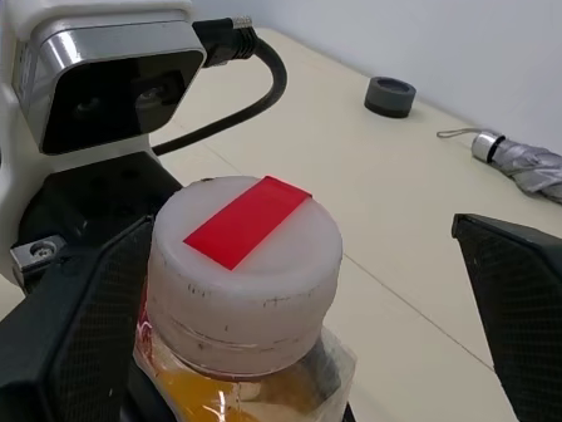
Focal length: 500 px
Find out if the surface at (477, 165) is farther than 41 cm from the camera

Yes.

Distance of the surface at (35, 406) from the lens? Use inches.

2.2 in.

